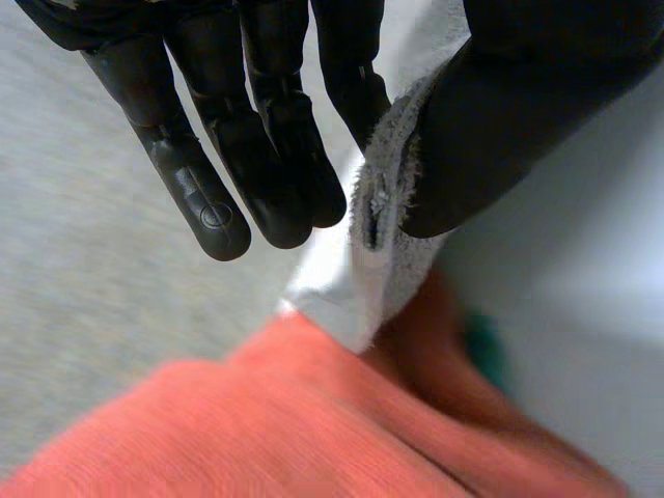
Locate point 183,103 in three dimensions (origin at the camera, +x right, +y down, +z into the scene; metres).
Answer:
(-0.210, -0.210, 0.568)

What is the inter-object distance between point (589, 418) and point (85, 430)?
9.38 inches

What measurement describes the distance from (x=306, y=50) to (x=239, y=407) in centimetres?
60.2

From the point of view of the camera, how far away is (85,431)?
208mm

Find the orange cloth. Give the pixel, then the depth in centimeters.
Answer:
[259, 436], 15.8 centimeters

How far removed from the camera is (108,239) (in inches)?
20.97

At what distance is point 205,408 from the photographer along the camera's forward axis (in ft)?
0.602

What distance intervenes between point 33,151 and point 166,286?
231 millimetres

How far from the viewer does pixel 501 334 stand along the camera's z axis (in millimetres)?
217

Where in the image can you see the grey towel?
(382, 233)

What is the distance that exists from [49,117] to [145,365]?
34.2 centimetres

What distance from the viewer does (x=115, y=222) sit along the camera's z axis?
53.6 centimetres

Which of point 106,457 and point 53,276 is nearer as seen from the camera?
point 106,457

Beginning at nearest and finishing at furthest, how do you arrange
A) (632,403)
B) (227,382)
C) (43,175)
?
(632,403), (227,382), (43,175)

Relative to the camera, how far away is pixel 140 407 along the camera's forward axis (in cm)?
20.5

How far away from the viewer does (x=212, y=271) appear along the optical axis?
582 mm

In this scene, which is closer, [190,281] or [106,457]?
[106,457]

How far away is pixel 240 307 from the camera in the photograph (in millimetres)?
597

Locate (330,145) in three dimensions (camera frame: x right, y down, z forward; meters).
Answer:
(-0.004, -0.172, 0.655)
